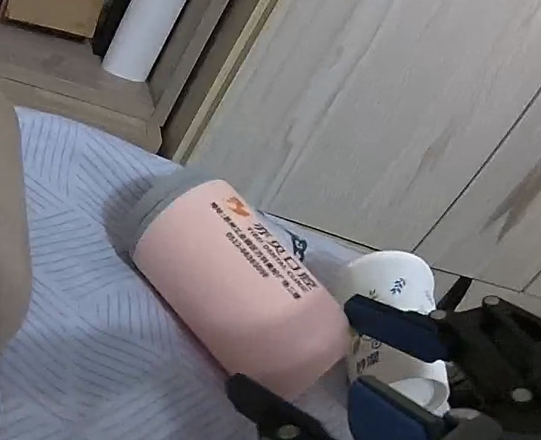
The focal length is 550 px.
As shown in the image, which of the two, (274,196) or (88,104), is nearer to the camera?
(88,104)

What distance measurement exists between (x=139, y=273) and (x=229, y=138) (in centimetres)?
34.1

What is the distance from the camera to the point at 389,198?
0.717m

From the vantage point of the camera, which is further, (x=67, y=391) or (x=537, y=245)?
(x=537, y=245)

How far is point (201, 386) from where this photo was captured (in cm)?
23.9

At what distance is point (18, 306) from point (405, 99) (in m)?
0.540

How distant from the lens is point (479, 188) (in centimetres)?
75.3

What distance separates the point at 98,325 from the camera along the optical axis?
233mm

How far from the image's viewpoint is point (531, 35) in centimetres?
60.0

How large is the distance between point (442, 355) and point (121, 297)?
14.8cm

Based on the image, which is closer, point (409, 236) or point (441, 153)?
point (441, 153)

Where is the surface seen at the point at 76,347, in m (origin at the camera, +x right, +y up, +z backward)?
(-0.080, -0.054, -0.217)

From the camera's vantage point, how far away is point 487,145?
27.61 inches

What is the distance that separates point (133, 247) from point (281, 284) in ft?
0.250

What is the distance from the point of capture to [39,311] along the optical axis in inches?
8.57

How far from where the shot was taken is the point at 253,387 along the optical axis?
0.671 feet

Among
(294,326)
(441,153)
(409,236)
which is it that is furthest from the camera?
(409,236)

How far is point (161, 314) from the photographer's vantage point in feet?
0.846

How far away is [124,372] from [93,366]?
0.014 metres

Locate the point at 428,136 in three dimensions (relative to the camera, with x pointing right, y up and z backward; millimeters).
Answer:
(199, 104, -664)

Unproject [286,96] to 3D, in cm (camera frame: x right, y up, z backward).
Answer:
(1.9, 13.0, -57.5)

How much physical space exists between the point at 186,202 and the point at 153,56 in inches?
17.42

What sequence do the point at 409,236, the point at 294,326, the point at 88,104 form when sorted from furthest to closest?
the point at 409,236 → the point at 88,104 → the point at 294,326
